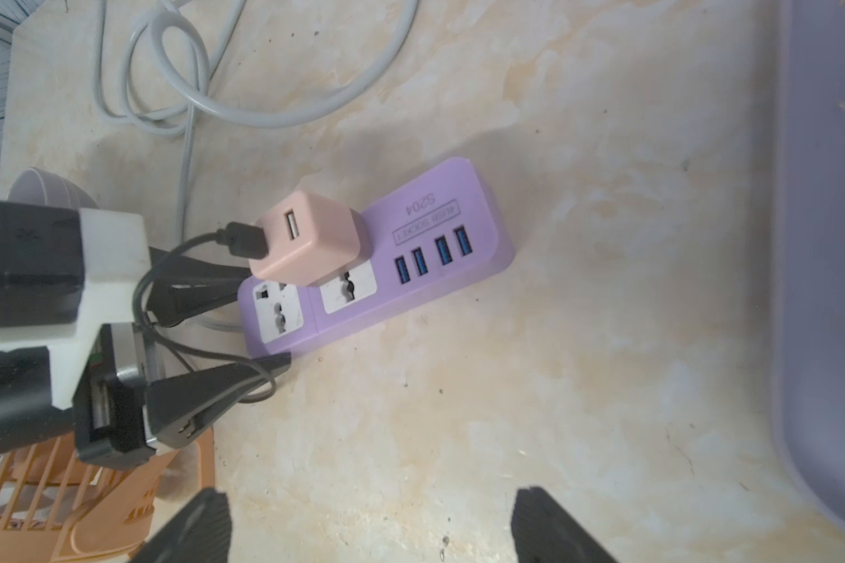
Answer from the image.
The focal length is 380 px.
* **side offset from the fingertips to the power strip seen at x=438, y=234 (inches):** right: 1
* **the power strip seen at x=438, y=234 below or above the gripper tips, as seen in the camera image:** above
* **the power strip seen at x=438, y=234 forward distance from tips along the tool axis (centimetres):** 9
